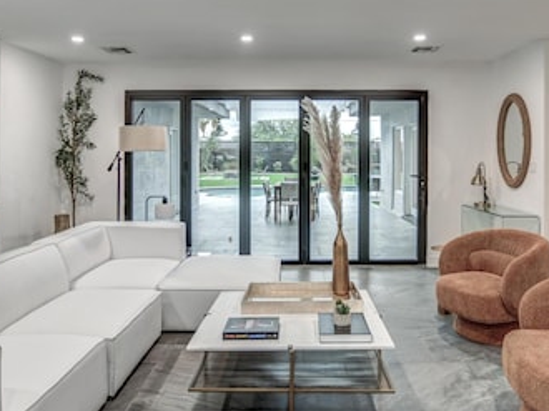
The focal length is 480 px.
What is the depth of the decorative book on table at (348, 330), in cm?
260.4
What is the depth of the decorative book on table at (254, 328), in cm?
260.2
